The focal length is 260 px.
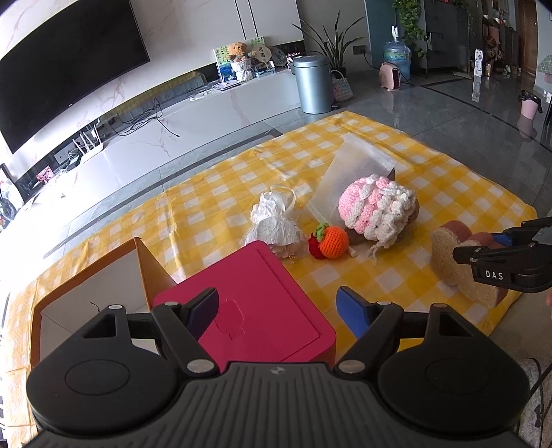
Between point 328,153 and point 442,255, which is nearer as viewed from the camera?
point 442,255

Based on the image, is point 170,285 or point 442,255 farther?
point 170,285

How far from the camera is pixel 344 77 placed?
1.691 meters

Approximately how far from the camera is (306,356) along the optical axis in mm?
153

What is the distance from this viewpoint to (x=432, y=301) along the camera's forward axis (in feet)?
0.865

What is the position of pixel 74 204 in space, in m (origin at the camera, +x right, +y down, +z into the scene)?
(-1.404, -0.177, 1.369)

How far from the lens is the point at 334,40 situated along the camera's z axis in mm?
1728

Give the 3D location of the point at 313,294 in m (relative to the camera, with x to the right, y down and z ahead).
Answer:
(0.045, 0.079, 0.312)

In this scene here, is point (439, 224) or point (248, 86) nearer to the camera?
point (439, 224)

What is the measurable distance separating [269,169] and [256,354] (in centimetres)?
41.0

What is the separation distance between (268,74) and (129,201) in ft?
4.125

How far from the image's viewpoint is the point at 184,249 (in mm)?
403

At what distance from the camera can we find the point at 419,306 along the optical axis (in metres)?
0.265

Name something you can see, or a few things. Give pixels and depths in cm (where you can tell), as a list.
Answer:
- clear plastic bag [352, 172]
- sponge [449, 255]: 25.0 cm
- crochet toy [376, 210]: 29.9 cm
- open cardboard box [93, 276]: 26.6 cm
- red box [255, 303]: 18.6 cm

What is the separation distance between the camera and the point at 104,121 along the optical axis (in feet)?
4.561

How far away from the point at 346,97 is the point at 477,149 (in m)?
1.042

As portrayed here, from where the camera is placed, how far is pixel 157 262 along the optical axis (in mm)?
302

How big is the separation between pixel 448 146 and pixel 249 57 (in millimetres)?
1423
